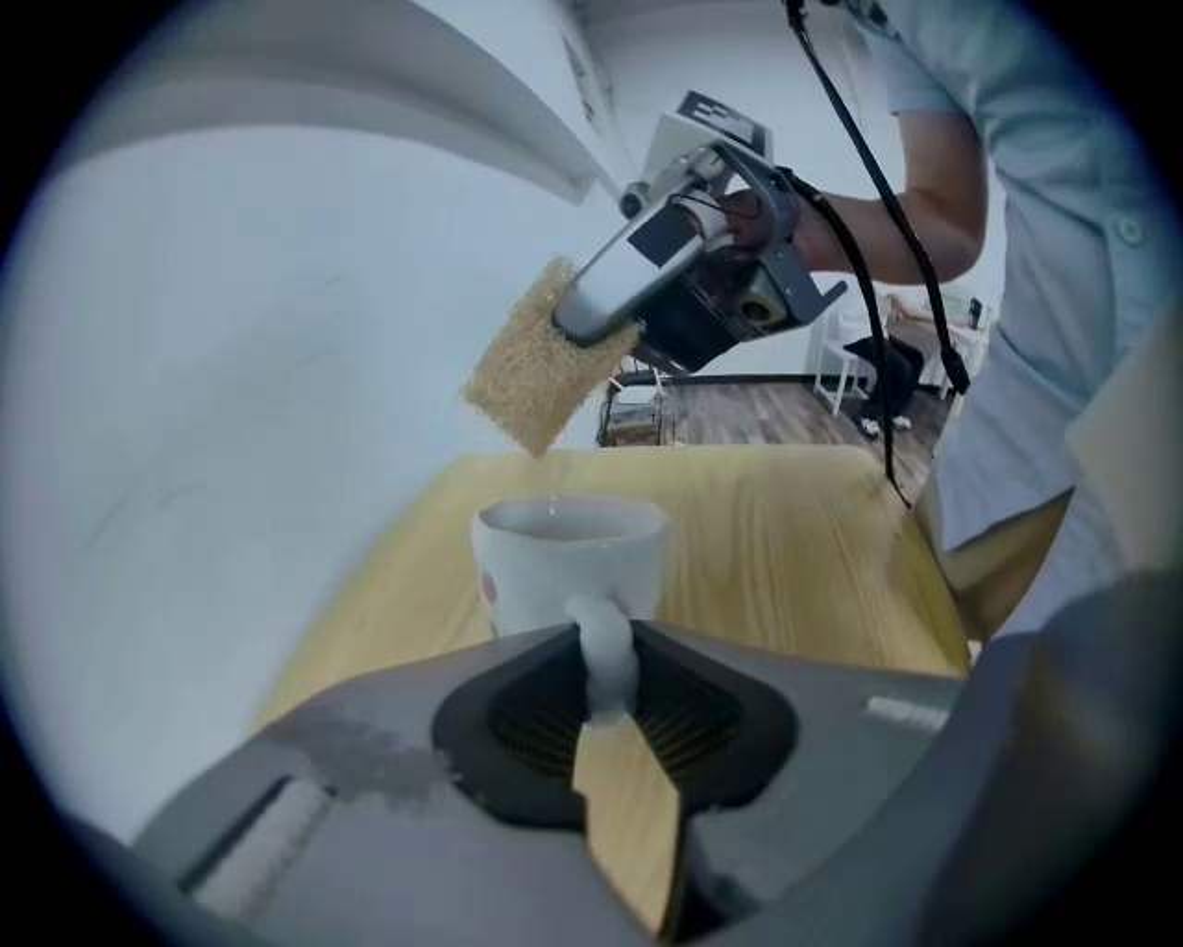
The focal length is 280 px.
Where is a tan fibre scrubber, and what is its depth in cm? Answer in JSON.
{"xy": [531, 380], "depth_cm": 12.5}
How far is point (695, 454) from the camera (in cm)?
30.0
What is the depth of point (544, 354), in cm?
12.1
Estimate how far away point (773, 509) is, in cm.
21.1
